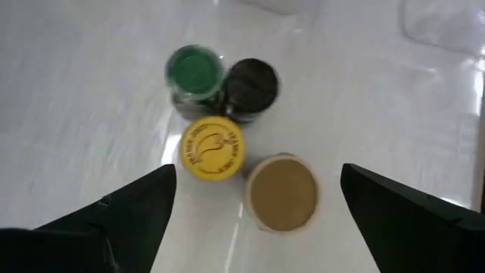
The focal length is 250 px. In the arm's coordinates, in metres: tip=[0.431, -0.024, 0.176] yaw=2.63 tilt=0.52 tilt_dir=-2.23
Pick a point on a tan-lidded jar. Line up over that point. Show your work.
Tan-lidded jar: pixel (282, 186)
Going straight down, the gripper lands at: (246, 176)
Offset right in the picture: about 0.027 m
Offset up in the picture: about -0.007 m
Picture right, in the arm's axes = (cos(yaw), sin(yaw)) = (cos(2.63), sin(2.63)) = (-0.872, 0.490)
Picture up, in the arm's axes = (-sin(yaw), cos(yaw)) = (-0.490, -0.872)
Move = offset right * picture right + offset up * picture up = 0.027 * (-0.872, 0.490) + (-0.007) * (-0.490, -0.872) = (-0.020, 0.019) m
Goal = tip + move = (0.431, -0.024) + (-0.020, 0.019) = (0.411, -0.005) m
Length of the move = sqrt((-0.020)^2 + 0.019^2) = 0.028 m
Lined up before the move (within 0.02 m)? 0.028 >= 0.02, so no
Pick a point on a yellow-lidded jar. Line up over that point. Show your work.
Yellow-lidded jar: pixel (213, 149)
Going straight down, the gripper lands at: (246, 176)
Offset right in the picture: about -0.025 m
Offset up in the picture: about 0.019 m
Picture right, in the arm's axes = (cos(yaw), sin(yaw)) = (cos(2.63), sin(2.63)) = (-0.872, 0.490)
Picture up, in the arm's axes = (-sin(yaw), cos(yaw)) = (-0.490, -0.872)
Move = offset right * picture right + offset up * picture up = -0.025 * (-0.872, 0.490) + 0.019 * (-0.490, -0.872) = (0.012, -0.029) m
Goal = tip + move = (0.431, -0.024) + (0.012, -0.029) = (0.443, -0.053) m
Length of the move = sqrt(0.012^2 + (-0.029)^2) = 0.031 m
Lined up before the move (within 0.02 m)? 0.031 >= 0.02, so no
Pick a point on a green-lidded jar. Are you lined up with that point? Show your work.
Green-lidded jar: pixel (194, 68)
Going straight down, the gripper lands at: (246, 176)
Offset right in the picture: about -0.039 m
Offset up in the picture: about 0.080 m
Picture right, in the arm's axes = (cos(yaw), sin(yaw)) = (cos(2.63), sin(2.63)) = (-0.872, 0.490)
Picture up, in the arm's axes = (-sin(yaw), cos(yaw)) = (-0.490, -0.872)
Move = offset right * picture right + offset up * picture up = -0.039 * (-0.872, 0.490) + 0.080 * (-0.490, -0.872) = (-0.005, -0.089) m
Goal = tip + move = (0.431, -0.024) + (-0.005, -0.089) = (0.426, -0.113) m
Length of the move = sqrt((-0.005)^2 + (-0.089)^2) = 0.089 m
Lined up (within 0.02 m)? 0.089 >= 0.02, so no
